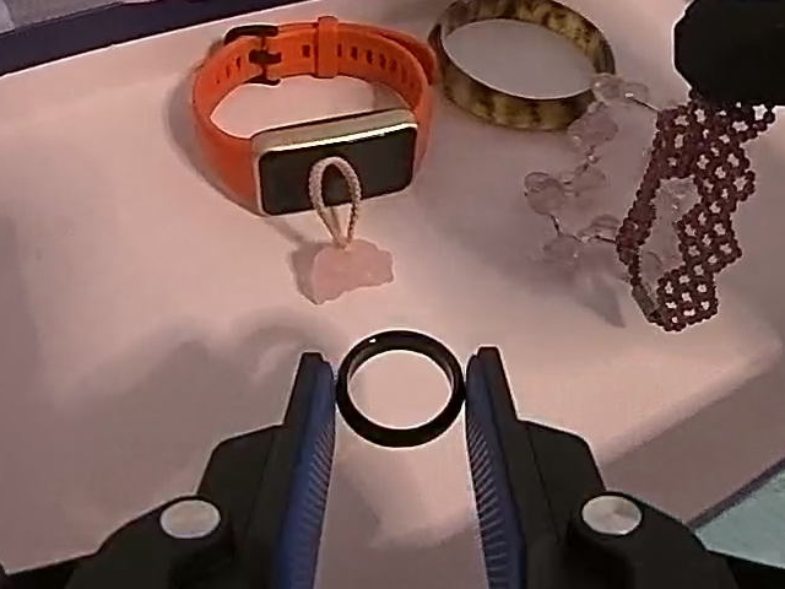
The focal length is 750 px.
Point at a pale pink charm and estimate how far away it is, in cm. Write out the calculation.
Pixel: (336, 269)
Endpoints: (304, 279), (390, 254)
Apparent size = √((390 - 304)² + (279 - 254)²) = 90 px
True size ≈ 2.2 cm
Distance = focal length · true size / apparent size = 750 · 2.2 / 90 = 18.3 cm
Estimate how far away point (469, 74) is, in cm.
23.8
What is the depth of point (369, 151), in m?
0.19
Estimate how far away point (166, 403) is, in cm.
15.7
